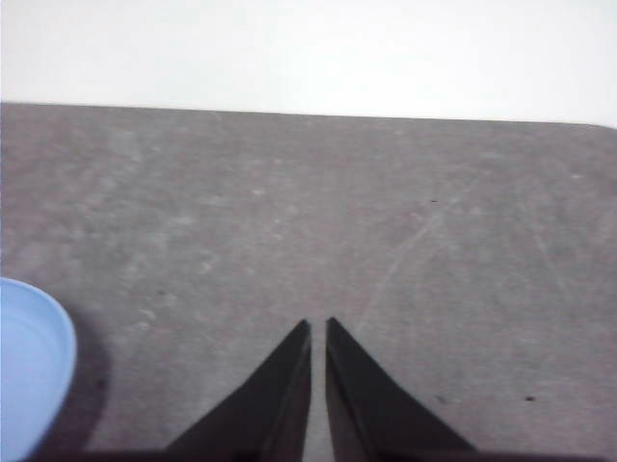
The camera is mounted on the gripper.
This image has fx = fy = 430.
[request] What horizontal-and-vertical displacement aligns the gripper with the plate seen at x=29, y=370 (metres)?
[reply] 0.170 m left, then 0.098 m down
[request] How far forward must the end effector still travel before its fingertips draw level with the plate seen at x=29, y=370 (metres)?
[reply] about 0.106 m
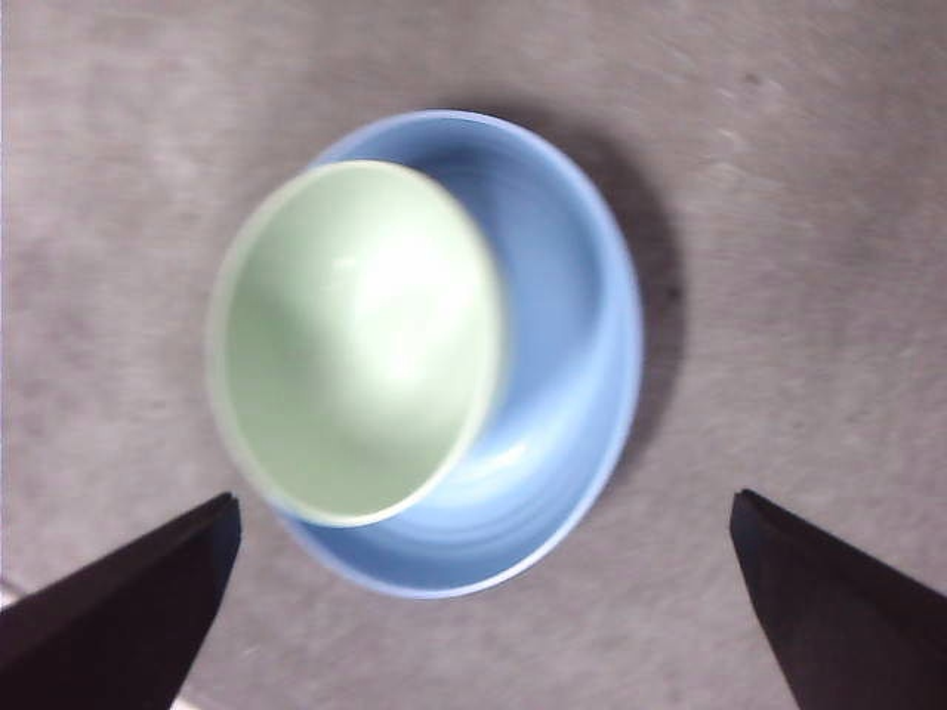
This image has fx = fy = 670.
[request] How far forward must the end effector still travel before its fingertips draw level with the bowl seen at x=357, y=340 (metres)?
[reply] about 0.189 m
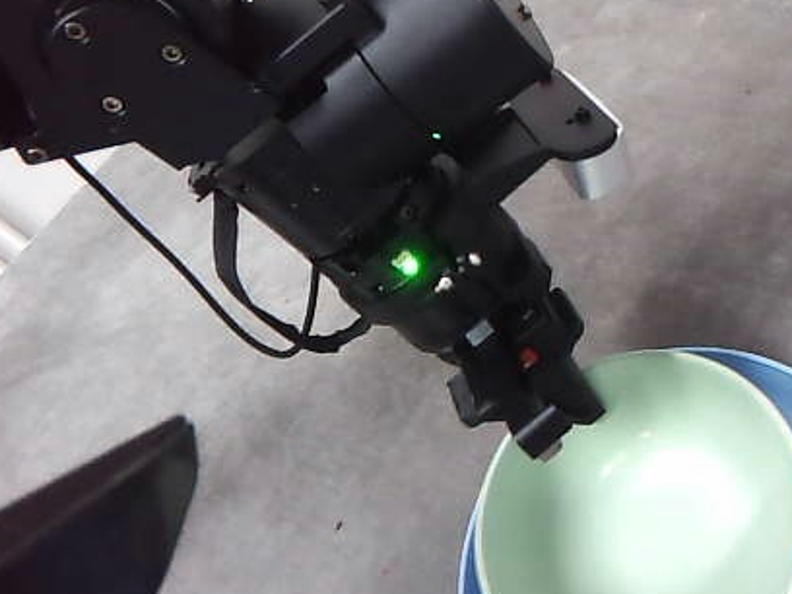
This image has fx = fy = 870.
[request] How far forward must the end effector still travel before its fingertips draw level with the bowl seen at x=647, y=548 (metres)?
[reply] about 0.208 m
